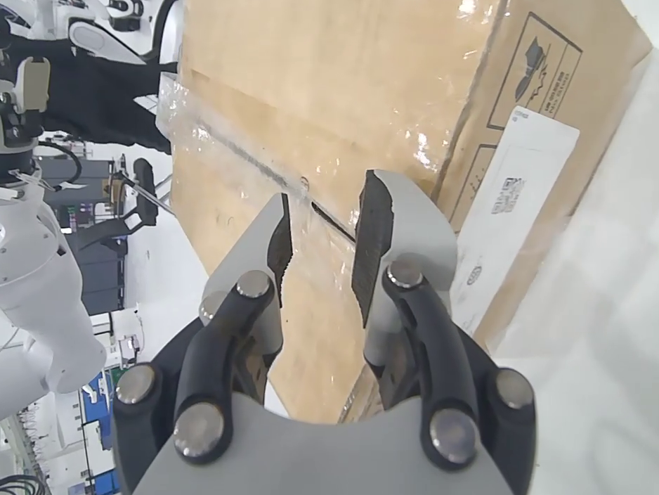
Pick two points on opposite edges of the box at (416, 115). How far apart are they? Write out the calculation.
True size ≈ 32.8 cm
Edges: (188, 234), (625, 8)
Apparent size = √((625 - 188)² + (234 - 8)²) = 492 px
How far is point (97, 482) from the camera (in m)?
3.928
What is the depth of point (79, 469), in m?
4.019
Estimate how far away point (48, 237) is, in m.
0.396
